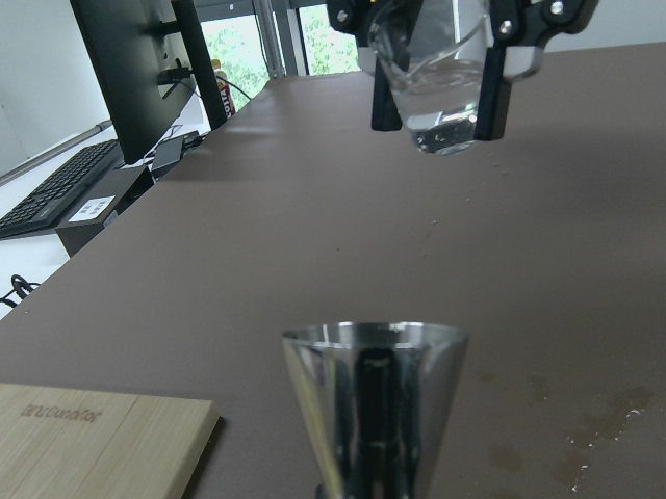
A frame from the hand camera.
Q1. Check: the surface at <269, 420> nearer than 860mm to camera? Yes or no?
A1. yes

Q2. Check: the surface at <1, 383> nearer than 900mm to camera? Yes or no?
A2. yes

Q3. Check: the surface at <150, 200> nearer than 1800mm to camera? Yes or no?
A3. yes

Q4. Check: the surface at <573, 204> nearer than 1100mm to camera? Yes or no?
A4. yes

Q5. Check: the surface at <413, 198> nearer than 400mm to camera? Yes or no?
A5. no

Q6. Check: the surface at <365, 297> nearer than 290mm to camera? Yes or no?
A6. no

